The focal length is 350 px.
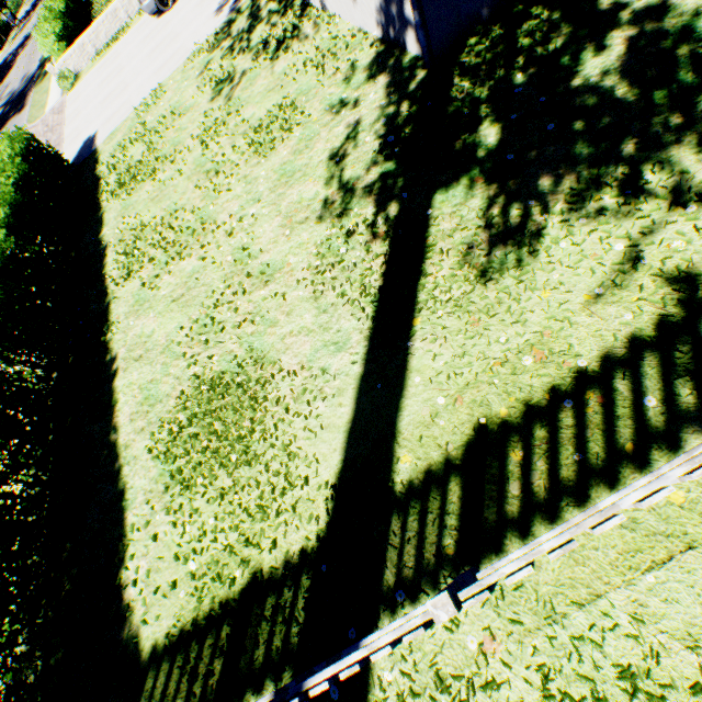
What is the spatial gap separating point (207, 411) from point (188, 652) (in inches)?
111

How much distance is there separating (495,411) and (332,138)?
18.8 ft

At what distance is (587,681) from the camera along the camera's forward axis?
2555 millimetres

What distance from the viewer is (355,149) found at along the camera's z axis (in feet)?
20.0

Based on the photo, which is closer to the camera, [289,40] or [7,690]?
[7,690]

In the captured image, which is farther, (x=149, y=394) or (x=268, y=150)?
(x=268, y=150)

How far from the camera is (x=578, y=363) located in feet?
10.9

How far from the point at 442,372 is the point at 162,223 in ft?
24.7

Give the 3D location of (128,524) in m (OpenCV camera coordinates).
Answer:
(-3.23, 2.53, 5.11)

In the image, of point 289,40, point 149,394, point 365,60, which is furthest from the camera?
point 289,40

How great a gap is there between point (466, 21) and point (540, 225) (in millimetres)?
4292

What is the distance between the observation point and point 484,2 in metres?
5.65

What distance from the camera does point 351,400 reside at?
168 inches

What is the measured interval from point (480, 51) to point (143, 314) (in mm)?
7615

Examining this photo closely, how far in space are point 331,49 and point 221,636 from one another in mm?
10690

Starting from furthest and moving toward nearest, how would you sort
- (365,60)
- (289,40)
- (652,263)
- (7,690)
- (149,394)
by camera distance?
(289,40) > (365,60) > (149,394) > (7,690) > (652,263)

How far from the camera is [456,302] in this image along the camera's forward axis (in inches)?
164

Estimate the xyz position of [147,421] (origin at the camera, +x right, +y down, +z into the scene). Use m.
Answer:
(-3.36, 1.17, 5.79)

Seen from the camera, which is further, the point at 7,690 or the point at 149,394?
the point at 149,394

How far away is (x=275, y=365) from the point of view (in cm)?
503

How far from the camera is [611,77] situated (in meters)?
4.39

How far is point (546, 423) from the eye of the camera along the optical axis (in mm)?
3240

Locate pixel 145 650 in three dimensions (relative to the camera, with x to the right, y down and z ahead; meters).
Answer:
(-2.47, 3.61, 4.22)
